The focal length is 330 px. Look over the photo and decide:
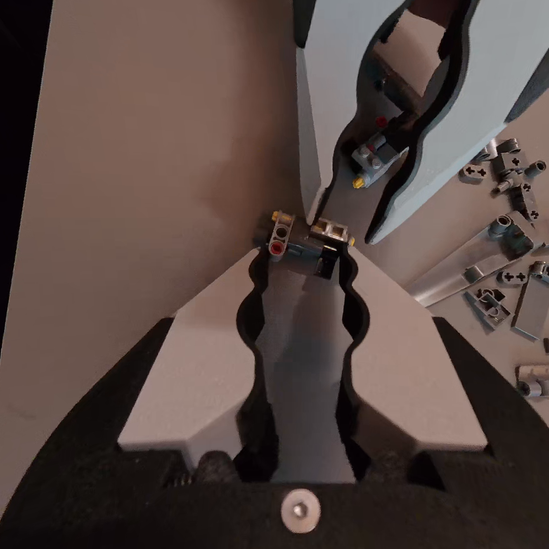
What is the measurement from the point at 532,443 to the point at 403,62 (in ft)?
0.68

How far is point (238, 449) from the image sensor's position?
7.4 centimetres

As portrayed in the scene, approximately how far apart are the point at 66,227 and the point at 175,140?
6.3 cm

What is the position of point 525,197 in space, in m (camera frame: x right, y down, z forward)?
(0.139, -0.043, 0.171)

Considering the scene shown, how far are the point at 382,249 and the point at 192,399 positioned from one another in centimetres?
12.7

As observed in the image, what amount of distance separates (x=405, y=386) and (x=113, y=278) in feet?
0.43

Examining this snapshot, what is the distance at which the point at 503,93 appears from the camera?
3.86 inches

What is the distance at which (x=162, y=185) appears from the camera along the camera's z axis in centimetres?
16.4

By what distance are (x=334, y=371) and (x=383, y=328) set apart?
73 millimetres

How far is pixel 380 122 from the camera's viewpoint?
0.17 meters

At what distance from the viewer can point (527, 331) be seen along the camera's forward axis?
0.528 feet

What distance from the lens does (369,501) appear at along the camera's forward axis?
0.160 feet

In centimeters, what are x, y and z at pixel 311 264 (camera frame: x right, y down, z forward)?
(1.9, -0.5, 15.6)

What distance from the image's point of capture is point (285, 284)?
15.9 cm

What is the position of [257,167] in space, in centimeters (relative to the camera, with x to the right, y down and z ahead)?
(-0.7, -5.4, 17.0)

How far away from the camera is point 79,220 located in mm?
157

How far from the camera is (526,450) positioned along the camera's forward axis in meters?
0.06

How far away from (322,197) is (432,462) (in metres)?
0.10
